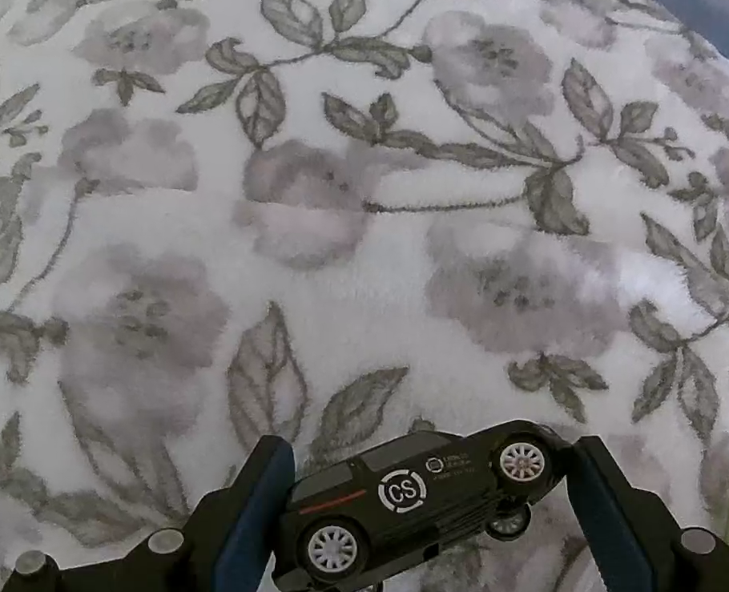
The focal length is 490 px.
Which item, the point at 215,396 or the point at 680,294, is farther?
the point at 680,294

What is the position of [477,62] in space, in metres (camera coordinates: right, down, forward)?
(0.048, -0.106, 0.201)

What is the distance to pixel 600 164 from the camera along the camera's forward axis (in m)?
0.19

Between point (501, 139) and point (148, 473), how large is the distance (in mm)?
176

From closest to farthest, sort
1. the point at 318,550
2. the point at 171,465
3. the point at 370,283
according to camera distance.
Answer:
the point at 318,550, the point at 171,465, the point at 370,283

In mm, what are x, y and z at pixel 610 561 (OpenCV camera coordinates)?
(43, 49, 72)

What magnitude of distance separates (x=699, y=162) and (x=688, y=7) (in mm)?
139

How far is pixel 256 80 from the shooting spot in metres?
0.19

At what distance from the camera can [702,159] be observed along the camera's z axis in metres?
0.20

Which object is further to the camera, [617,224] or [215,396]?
[617,224]

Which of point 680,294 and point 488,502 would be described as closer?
point 488,502

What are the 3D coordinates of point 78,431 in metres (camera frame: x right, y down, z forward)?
(-0.094, 0.042, 0.136)

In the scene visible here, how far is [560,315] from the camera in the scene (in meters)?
0.16

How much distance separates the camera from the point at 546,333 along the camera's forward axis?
160mm

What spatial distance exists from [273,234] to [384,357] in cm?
5.4

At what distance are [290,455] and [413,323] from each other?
6.5cm

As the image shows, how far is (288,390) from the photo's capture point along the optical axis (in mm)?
147

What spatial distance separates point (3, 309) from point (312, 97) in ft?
0.47

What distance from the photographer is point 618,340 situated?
16.1cm

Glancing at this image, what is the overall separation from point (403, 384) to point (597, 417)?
0.07 meters

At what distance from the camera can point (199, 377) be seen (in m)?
0.15

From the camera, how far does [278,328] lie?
15.3 cm

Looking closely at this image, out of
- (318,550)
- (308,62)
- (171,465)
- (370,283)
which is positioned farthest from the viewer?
(308,62)
